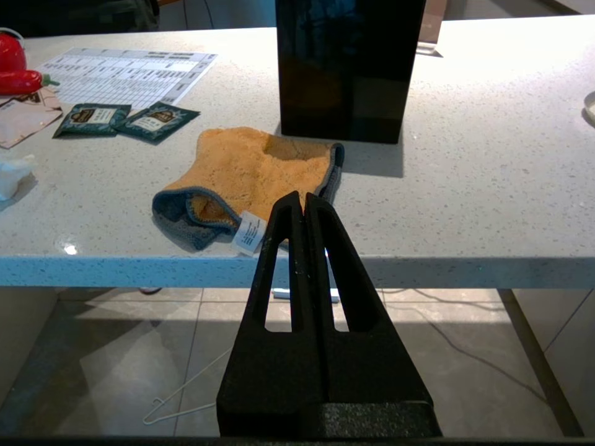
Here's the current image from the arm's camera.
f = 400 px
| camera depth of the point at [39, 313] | 52in |
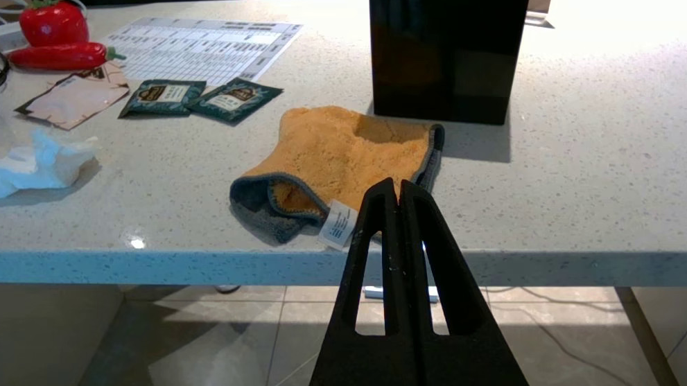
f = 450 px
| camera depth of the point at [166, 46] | 26in |
